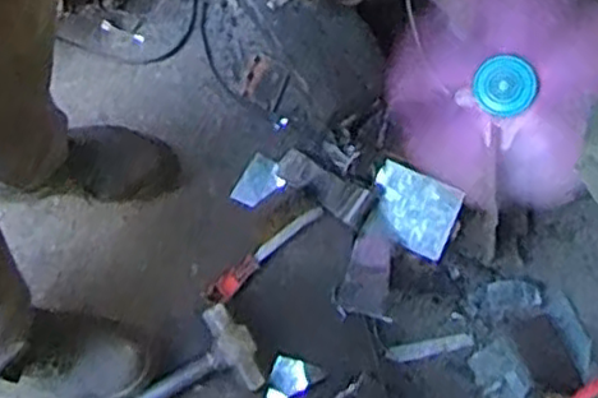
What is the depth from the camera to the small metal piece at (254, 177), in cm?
125.4
